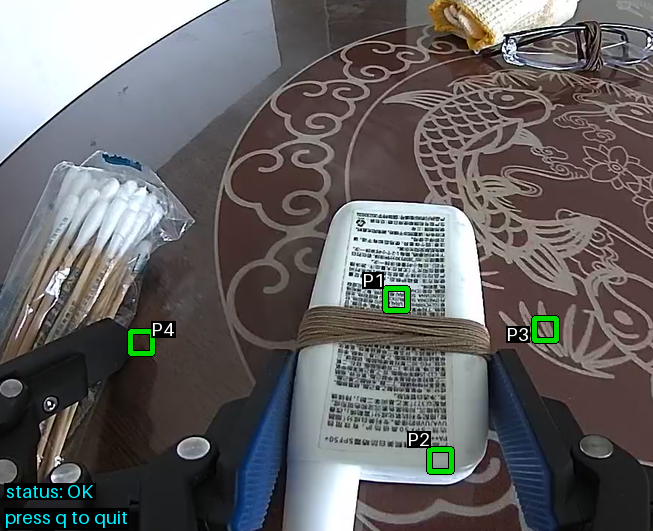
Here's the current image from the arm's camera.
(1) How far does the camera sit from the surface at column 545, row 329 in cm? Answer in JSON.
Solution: {"result_cm": 12.9}
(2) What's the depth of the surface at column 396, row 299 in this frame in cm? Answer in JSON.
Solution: {"result_cm": 12.0}
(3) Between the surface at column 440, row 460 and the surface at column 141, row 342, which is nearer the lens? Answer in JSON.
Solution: {"result": "surface at column 440, row 460"}
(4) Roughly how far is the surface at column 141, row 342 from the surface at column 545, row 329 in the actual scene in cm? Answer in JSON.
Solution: {"result_cm": 13.4}
